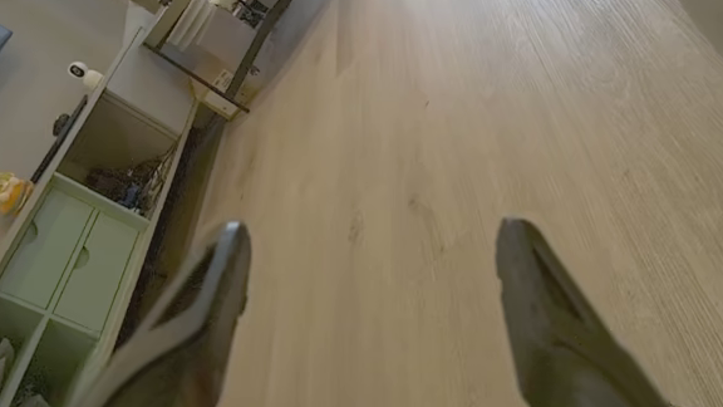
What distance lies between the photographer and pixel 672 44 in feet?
2.503

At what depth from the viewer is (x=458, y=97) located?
3.754 feet

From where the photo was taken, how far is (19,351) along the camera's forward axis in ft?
5.324

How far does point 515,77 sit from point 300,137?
865mm

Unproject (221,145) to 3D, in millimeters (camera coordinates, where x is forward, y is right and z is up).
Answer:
(2521, -569, 238)

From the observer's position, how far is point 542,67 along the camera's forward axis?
973 millimetres

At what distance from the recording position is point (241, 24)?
2504 millimetres

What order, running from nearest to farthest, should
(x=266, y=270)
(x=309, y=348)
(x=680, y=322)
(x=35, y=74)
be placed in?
(x=680, y=322), (x=309, y=348), (x=266, y=270), (x=35, y=74)

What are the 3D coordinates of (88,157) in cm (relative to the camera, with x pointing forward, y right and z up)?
(237.8, -104.4, 17.6)

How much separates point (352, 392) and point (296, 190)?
69.6 cm

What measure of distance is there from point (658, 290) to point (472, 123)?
49.8 centimetres

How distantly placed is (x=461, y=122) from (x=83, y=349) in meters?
1.205

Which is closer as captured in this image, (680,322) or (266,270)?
(680,322)

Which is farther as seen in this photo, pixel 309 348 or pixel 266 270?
pixel 266 270

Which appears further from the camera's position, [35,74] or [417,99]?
[35,74]

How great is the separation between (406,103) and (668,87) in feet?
2.111

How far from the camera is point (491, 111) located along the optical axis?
1.031 meters

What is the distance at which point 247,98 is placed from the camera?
2.477 metres

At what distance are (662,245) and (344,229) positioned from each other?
2.327 ft

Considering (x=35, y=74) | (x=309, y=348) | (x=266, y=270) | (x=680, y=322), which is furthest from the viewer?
(x=35, y=74)

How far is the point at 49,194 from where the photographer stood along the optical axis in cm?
179.9

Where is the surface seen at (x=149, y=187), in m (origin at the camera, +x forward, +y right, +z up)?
(2.166, -0.733, 0.056)

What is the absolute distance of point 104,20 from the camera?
9.909 feet
